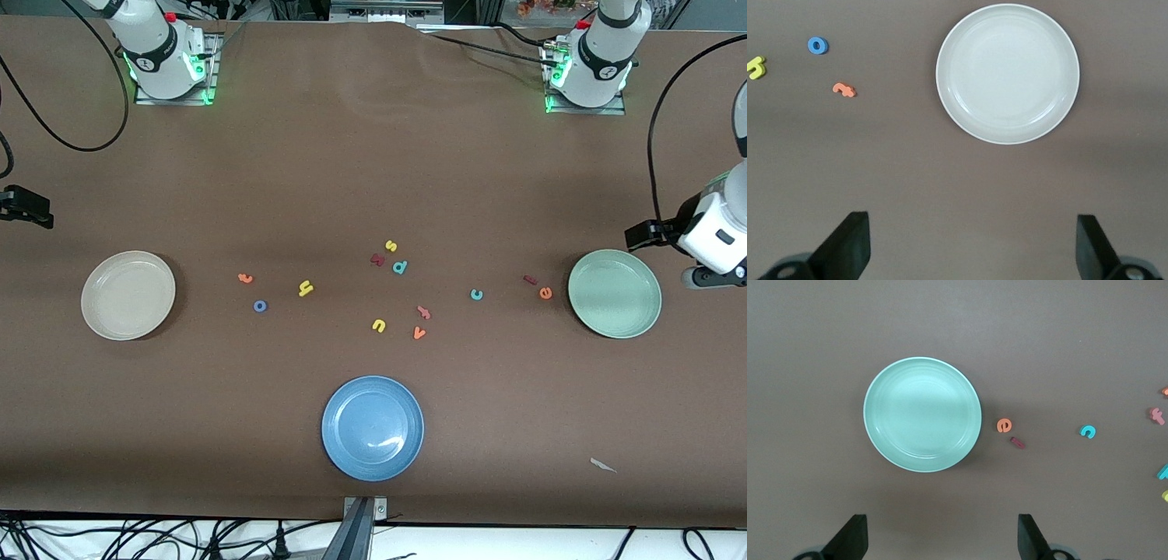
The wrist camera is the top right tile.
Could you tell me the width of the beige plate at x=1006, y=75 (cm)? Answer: 19.9 cm
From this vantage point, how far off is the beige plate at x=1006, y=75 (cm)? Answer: 50.8 cm
